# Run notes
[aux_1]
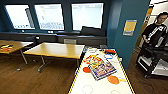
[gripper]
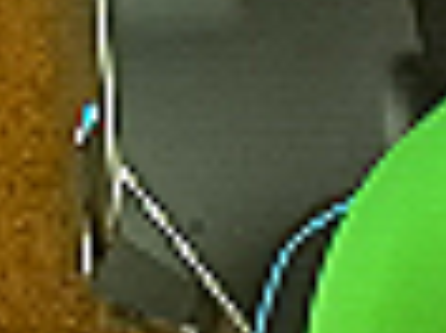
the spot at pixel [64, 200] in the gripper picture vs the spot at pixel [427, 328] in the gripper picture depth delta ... 61.2 cm
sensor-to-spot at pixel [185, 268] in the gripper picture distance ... 42.5 cm
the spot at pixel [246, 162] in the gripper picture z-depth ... 43.7 cm
